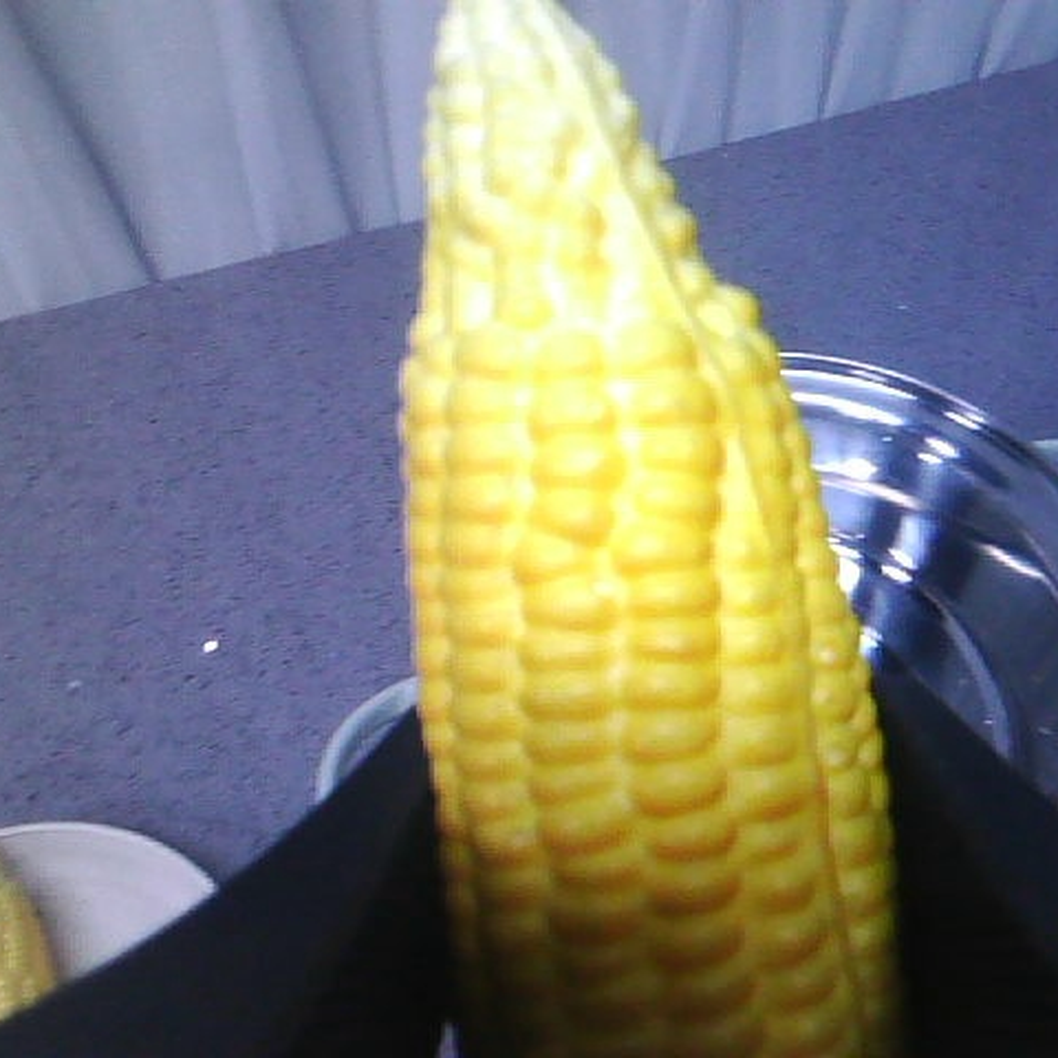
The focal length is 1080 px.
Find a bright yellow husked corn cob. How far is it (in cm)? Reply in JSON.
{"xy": [651, 721], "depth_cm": 8.2}
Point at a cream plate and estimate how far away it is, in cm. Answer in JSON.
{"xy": [106, 887], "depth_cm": 40.0}
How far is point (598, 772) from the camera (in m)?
0.082
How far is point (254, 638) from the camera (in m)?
0.498
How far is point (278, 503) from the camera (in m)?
0.547
